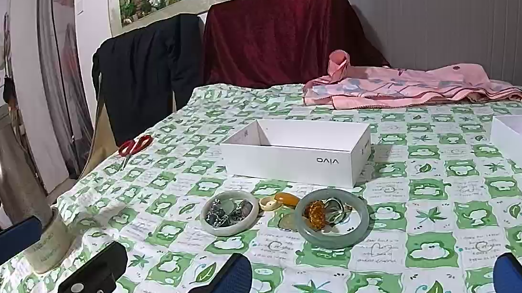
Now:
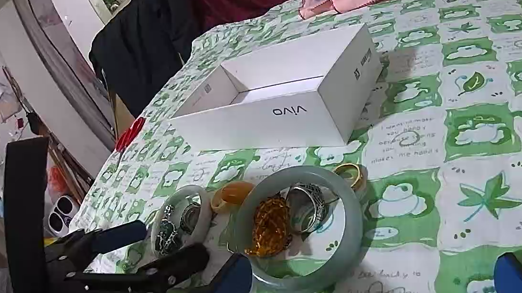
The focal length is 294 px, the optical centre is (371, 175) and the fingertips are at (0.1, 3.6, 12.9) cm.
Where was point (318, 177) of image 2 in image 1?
[346, 195]
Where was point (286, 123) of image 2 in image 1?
[322, 168]
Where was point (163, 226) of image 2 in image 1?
[213, 211]
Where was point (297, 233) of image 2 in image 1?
[327, 223]
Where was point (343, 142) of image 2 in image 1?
[351, 186]
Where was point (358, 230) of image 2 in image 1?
[367, 223]
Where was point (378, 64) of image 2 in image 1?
[369, 150]
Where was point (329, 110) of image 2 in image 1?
[351, 167]
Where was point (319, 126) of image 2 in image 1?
[342, 175]
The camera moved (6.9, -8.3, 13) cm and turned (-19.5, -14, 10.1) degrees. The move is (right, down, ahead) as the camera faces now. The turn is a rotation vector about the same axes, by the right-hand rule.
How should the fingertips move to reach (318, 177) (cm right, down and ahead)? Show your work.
Same point in image 1: (346, 195)
Lens distortion: small
Without the rotation = (346, 195) rotated by (19.5, 14, -10.1) degrees = (414, 90)
Shift in x = 414 - 318 = 96 px
Pixels from centre = 414 - 371 = 43 px
Depth = (focal length * move right - pixels from centre * move ahead) / shift = (294 * 6.9 - 43 * 13) / 96 = (2028.6 - 559) / 96 = 1469.6 / 96 = 15.3 cm
Right of the camera = (x - centre x) * depth / focal length = (318 - 371) * 15.3 / 294 = -2.8 cm
Down from the camera = (y - centre y) * depth / focal length = (177 - 175) * 15.3 / 294 = 0.1 cm
Offset = (right, down, depth) - fingertips = (-2.8, 0.1, 15.3) - (0.1, 3.6, 12.9) = (-2.9, -3.5, 2.4) cm
Would closing now pinch that exact spot? no
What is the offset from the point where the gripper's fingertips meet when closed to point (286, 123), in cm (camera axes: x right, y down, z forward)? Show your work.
Same point in image 1: (322, 168)
Lens distortion: small
Without the rotation = (322, 168) rotated by (19.5, 14, -10.1) degrees = (384, 67)
Shift in x = 384 - 286 = 98 px
Pixels from centre = 384 - 371 = 13 px
Depth = (focal length * move right - pixels from centre * move ahead) / shift = (294 * 6.9 - 13 * 13) / 98 = (2028.6 - 169) / 98 = 1859.6 / 98 = 19.0 cm
Right of the camera ≈ -5.8 cm
Down from the camera ≈ -3.5 cm
Offset = (right, down, depth) - fingertips = (-5.8, -3.5, 19.0) - (0.1, 3.6, 12.9) = (-5.9, -7.1, 6.1) cm
Would closing now pinch that exact spot? no
